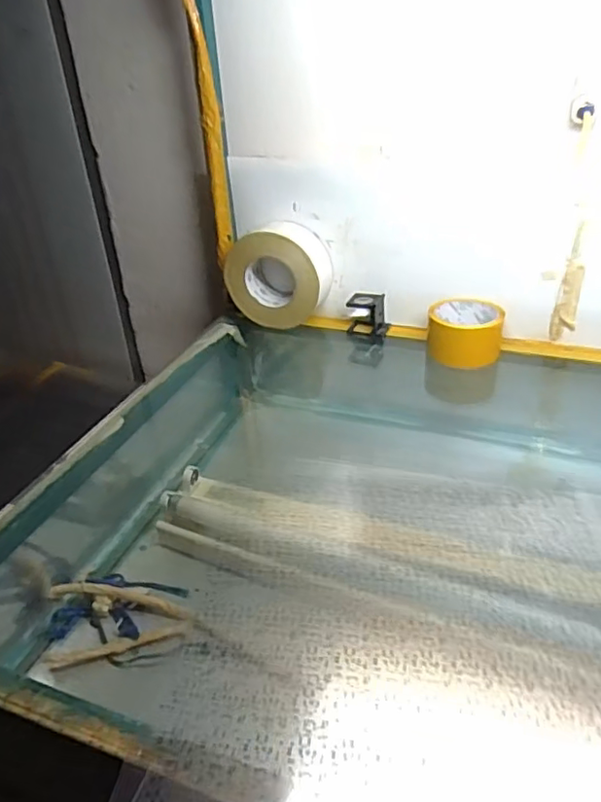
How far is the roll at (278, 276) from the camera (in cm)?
86.7
